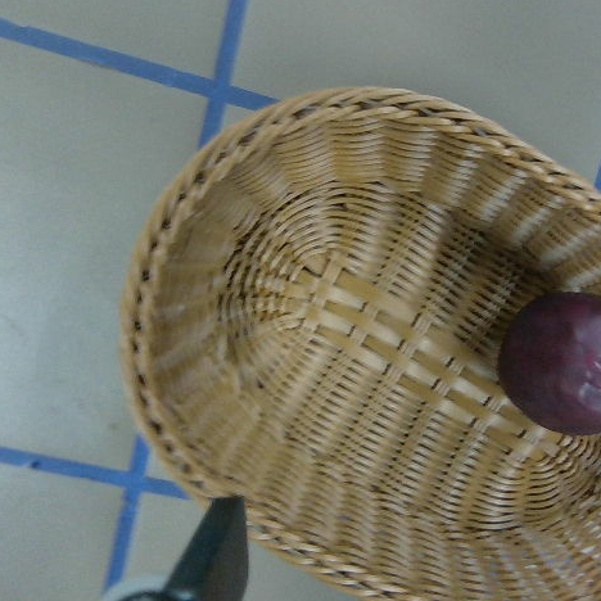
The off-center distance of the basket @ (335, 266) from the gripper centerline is 38 mm left.
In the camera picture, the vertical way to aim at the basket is up.
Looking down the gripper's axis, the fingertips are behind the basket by 192 mm.
